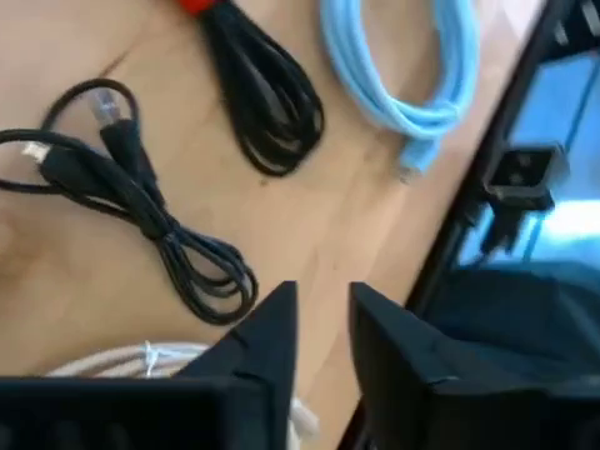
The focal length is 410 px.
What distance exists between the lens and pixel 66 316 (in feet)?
0.534

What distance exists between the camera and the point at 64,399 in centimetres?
3.4

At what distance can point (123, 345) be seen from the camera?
178 mm

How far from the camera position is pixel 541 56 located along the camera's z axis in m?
0.380

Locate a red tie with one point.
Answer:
(198, 4)

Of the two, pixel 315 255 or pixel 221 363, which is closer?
pixel 221 363

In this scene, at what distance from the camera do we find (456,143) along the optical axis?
315 millimetres

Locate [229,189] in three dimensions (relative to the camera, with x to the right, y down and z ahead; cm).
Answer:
(-3.6, -1.8, 20.3)

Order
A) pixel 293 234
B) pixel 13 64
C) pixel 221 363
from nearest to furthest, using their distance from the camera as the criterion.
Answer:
pixel 221 363, pixel 13 64, pixel 293 234

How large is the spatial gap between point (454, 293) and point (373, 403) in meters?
0.254

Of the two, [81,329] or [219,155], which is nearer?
[81,329]

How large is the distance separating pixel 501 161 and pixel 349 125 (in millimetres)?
143

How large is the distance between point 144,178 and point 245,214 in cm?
6.1

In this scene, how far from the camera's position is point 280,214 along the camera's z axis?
0.223 metres

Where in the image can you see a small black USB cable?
(119, 188)

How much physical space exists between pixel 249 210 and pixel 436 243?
0.164 meters

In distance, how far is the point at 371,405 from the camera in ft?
0.276

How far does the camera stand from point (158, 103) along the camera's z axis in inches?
7.07

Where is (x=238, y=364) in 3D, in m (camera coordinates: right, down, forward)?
(-0.010, 0.022, 0.062)
